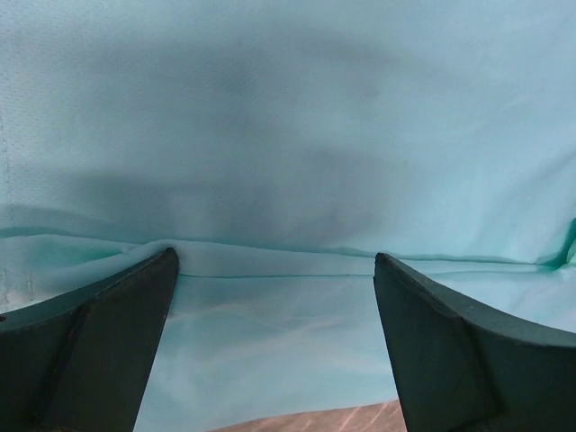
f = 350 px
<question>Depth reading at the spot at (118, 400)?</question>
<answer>10.1 centimetres</answer>
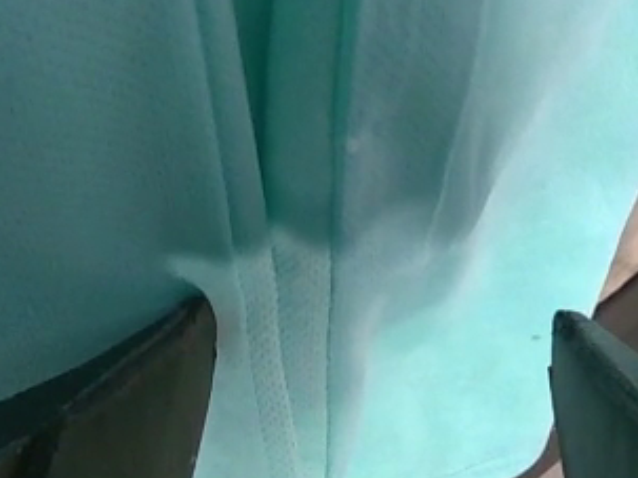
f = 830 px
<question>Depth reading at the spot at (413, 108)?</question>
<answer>14.1 centimetres</answer>
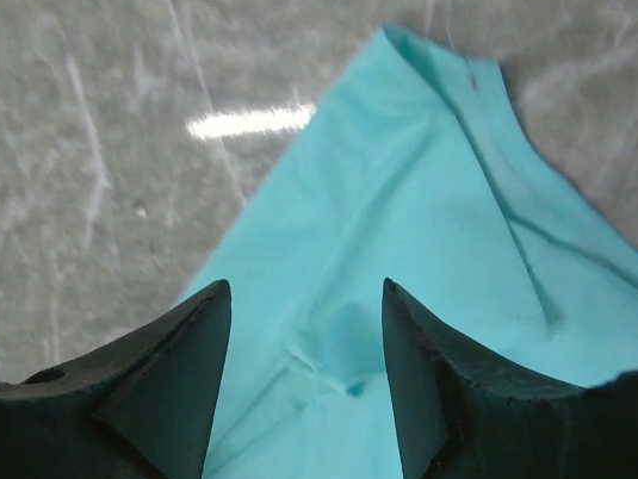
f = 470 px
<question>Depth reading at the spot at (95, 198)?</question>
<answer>37.5 centimetres</answer>
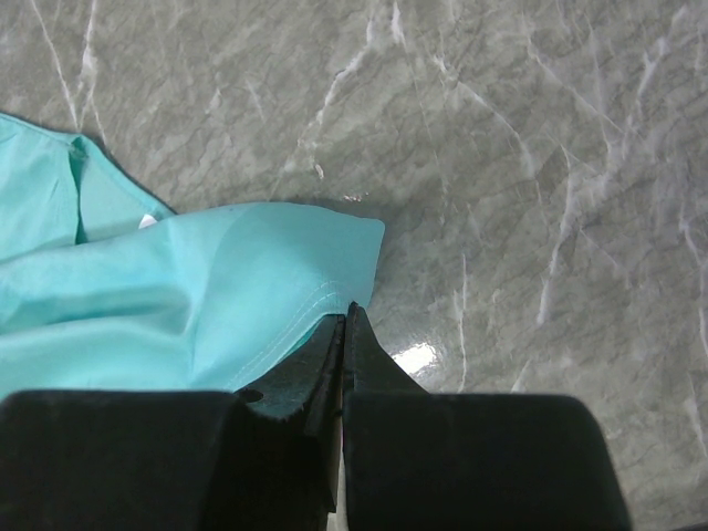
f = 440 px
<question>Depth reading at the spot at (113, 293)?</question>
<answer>31.9 centimetres</answer>
